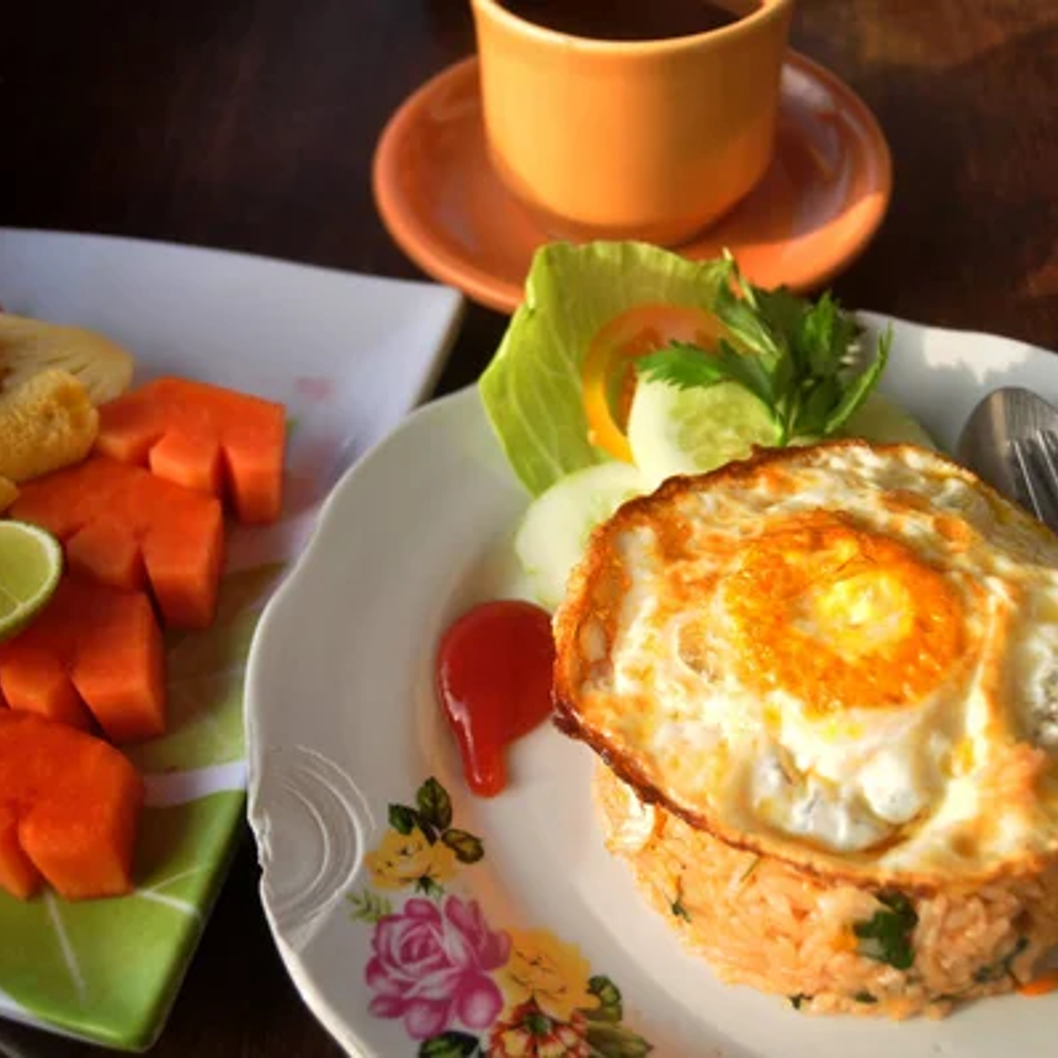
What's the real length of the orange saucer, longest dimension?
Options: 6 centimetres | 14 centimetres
14 centimetres
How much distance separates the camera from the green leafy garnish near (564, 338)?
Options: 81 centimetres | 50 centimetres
50 centimetres
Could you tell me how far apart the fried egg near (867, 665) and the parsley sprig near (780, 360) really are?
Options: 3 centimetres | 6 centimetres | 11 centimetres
11 centimetres
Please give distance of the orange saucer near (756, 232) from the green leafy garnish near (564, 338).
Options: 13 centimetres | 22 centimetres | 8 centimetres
8 centimetres
